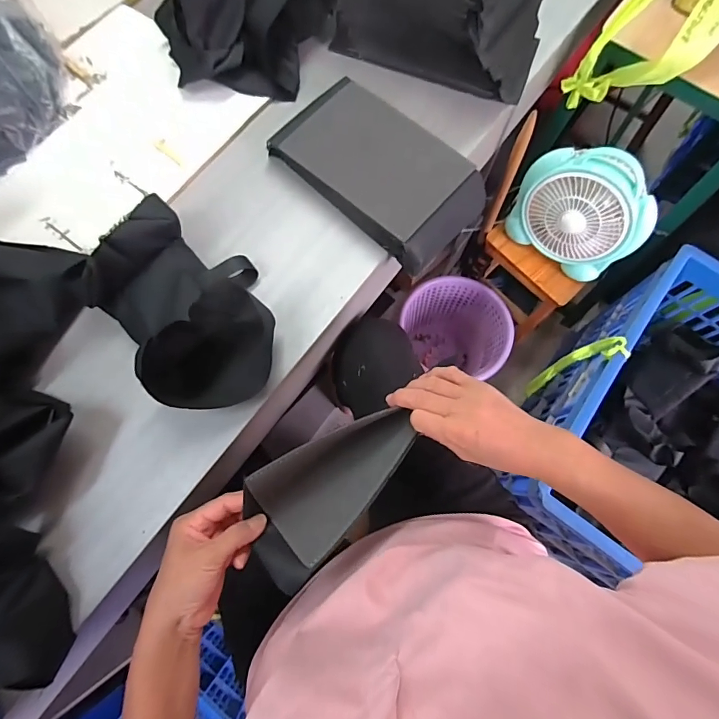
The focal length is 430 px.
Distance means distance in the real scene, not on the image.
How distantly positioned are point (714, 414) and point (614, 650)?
112.8 centimetres

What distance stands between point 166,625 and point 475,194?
0.598m

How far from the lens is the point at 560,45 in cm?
68.8

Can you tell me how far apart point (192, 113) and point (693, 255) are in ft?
3.120

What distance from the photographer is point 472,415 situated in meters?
0.381

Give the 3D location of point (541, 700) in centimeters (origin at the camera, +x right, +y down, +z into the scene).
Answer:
(9.0, 16.8, 21.0)

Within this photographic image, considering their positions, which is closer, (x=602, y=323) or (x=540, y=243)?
(x=540, y=243)

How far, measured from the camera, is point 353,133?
0.597m

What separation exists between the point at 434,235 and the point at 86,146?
505mm

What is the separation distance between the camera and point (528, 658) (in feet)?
0.771

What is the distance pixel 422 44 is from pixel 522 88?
0.168m

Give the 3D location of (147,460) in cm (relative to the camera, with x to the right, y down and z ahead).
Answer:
(-24.9, 11.9, 50.0)

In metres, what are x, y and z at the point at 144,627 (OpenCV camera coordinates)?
(-0.183, 0.228, 0.362)

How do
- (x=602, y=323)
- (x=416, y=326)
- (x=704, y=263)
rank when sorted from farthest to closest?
(x=416, y=326) > (x=602, y=323) > (x=704, y=263)

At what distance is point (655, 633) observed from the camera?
21.6cm

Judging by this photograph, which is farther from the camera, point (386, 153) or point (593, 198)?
point (593, 198)

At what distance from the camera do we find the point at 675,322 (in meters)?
0.994

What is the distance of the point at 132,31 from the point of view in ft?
2.147

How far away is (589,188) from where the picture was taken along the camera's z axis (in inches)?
29.52

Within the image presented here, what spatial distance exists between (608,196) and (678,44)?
0.213m

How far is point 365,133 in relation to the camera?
1.968ft

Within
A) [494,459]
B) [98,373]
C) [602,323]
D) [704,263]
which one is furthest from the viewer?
[602,323]
